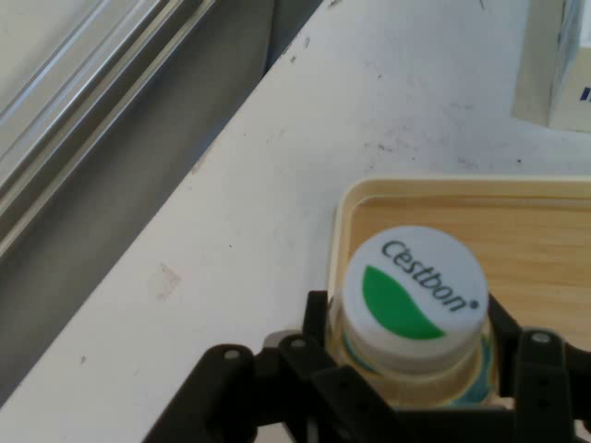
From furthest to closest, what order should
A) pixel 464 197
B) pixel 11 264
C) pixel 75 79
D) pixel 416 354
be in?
pixel 11 264 > pixel 75 79 > pixel 464 197 > pixel 416 354

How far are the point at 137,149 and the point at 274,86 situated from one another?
0.28 metres

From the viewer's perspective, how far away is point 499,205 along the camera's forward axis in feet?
1.07

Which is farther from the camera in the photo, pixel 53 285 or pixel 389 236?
pixel 53 285

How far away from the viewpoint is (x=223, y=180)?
0.38m

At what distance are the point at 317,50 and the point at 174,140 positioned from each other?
32.7 centimetres

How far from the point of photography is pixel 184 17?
484 millimetres

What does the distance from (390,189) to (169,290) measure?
157mm

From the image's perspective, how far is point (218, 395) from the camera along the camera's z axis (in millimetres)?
117

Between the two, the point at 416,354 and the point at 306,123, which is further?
the point at 306,123

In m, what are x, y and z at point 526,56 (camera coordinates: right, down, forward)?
(0.145, -0.104, 0.355)

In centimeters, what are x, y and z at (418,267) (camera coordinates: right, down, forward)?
(3.2, 1.2, 14.7)

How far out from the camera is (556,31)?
355 mm

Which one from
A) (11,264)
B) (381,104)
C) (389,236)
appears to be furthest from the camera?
(11,264)

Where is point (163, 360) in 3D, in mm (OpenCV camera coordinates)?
(-83, 87, 351)

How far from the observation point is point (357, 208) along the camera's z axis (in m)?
0.35

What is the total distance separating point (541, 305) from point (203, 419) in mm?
245

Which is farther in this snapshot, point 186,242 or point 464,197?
point 186,242

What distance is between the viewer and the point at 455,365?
14.0 cm

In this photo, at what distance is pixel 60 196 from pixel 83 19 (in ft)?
0.50

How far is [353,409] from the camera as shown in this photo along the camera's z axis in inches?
3.94

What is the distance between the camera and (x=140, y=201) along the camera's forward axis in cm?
68.3

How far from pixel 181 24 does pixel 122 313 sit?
0.855ft
